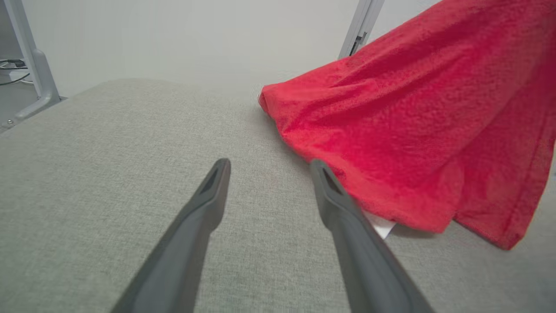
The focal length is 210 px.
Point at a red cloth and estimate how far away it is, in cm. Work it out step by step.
Pixel: (423, 115)
Opposite edges: (407, 21), (407, 225)
Size in pixels = 225 - 21 = 204 px
Actual size ≈ 20.9 cm
Depth = focal length · actual size / size in pixels = 210 · 20.9 / 204 = 21.5 cm
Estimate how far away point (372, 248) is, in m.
0.06
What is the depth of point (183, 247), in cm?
6.2
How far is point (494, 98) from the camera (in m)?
0.20
